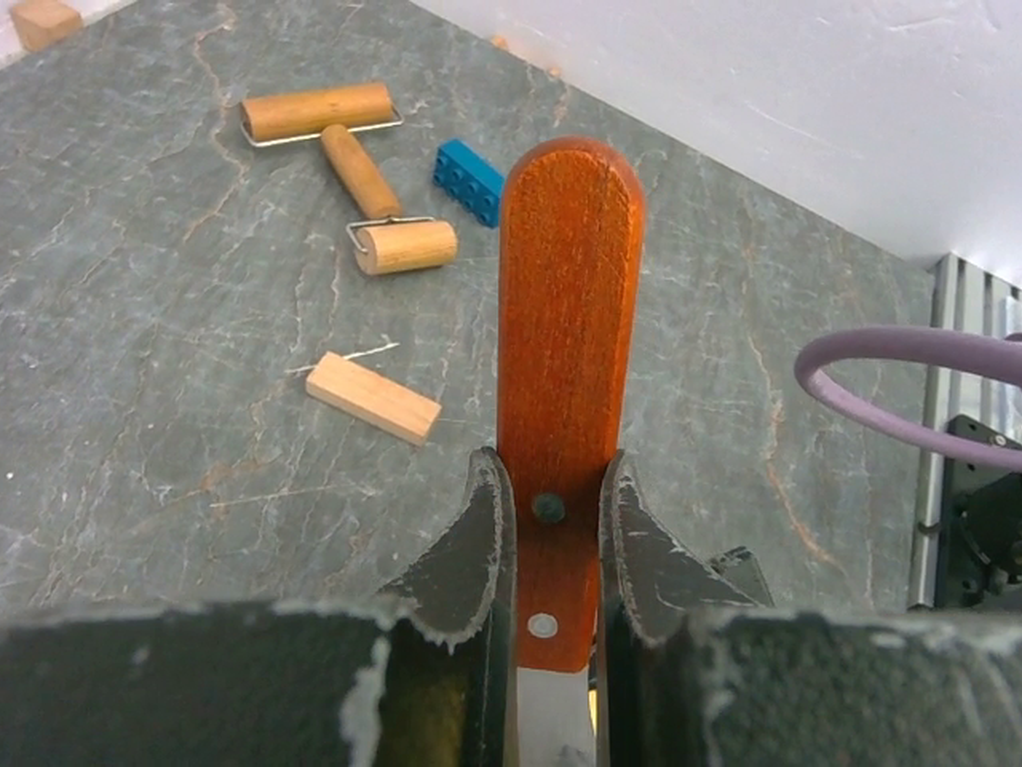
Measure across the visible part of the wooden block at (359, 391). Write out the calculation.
Physical span ≈ 7.4 cm
Edges: (314, 370), (431, 426)
Apparent span = √((431 − 314)² + (426 − 370)²) = 130 px
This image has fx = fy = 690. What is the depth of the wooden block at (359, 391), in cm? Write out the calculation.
Distance = focal length × physical span ÷ apparent span = 690 × 7.4 ÷ 130 = 39.3 cm
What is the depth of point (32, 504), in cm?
33.0
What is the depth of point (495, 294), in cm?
48.1
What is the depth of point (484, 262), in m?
0.49
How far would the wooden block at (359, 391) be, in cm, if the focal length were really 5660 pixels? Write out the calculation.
Distance = focal length × physical span ÷ apparent span = 5660 × 7.4 ÷ 130 = 322.2 cm
